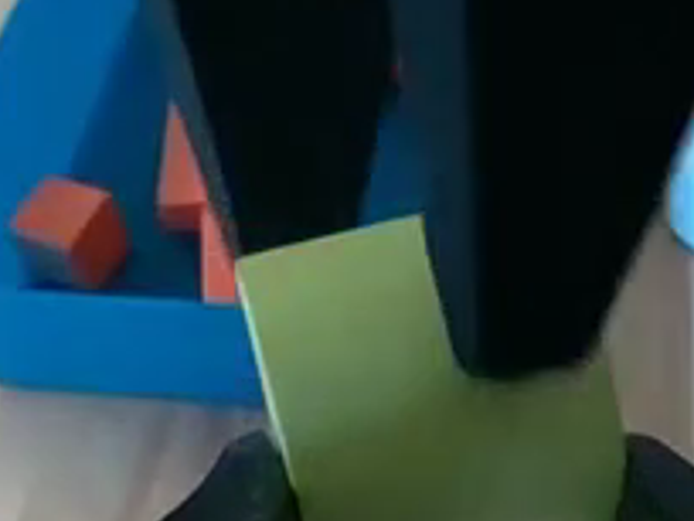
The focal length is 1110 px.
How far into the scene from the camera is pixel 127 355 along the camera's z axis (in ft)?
1.189

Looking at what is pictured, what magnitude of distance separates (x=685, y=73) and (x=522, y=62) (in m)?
0.012

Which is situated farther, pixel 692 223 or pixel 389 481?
pixel 692 223

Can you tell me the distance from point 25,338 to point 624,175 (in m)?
0.313

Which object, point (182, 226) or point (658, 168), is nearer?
point (658, 168)

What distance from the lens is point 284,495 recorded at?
3.62 inches

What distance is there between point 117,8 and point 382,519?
45.3cm

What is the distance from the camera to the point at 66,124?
0.467m

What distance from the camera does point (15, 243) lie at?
1.359ft

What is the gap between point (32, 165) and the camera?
44.0cm

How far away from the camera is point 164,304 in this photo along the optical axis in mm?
330

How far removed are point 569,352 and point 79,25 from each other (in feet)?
1.404

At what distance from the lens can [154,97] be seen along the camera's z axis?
1.616ft

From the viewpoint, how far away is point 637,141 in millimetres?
78

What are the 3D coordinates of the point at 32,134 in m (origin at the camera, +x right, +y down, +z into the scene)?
(-0.125, -0.050, 0.441)

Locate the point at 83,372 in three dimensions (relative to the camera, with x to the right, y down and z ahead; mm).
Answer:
(-90, 39, 378)

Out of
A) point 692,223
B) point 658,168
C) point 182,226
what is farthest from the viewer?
point 182,226

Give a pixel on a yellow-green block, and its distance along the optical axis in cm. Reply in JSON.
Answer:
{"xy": [430, 417], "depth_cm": 9.5}
